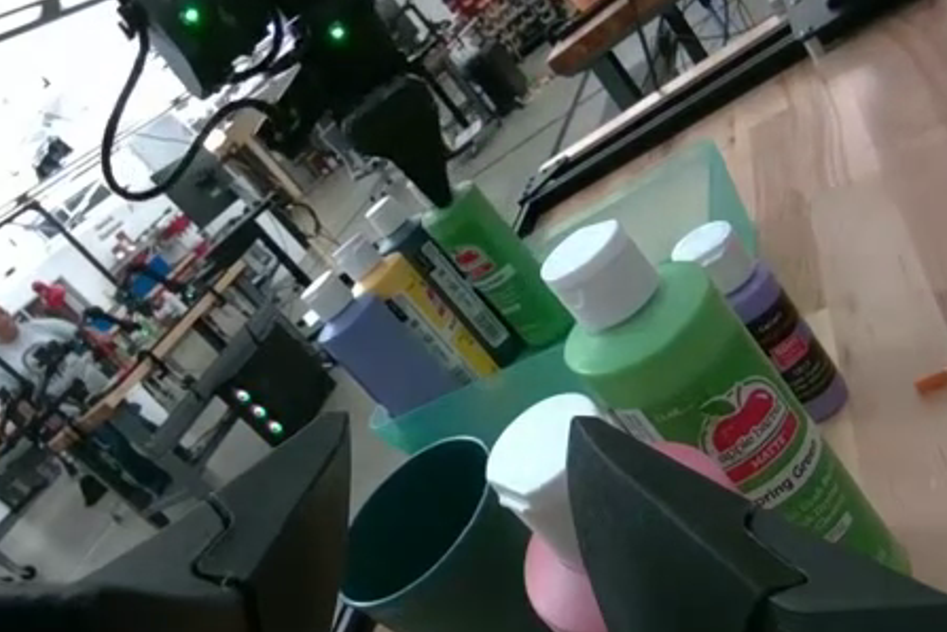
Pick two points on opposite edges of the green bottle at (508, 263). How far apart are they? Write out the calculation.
Physical size ≈ 4.6 cm
Edges: (479, 289), (525, 249)
Apparent size = sqrt((525 - 479)^2 + (289 - 249)^2) = 61 px
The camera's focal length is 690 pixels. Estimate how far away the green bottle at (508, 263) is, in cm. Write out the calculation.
Depth = focal length * physical size / apparent size = 690 * 4.6 / 61 = 52.0 cm
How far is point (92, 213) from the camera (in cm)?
377.7
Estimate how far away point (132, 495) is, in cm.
326.9
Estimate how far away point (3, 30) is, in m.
2.794
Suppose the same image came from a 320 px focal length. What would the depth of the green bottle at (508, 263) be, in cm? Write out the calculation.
Depth = focal length * physical size / apparent size = 320 * 4.6 / 61 = 24.1 cm
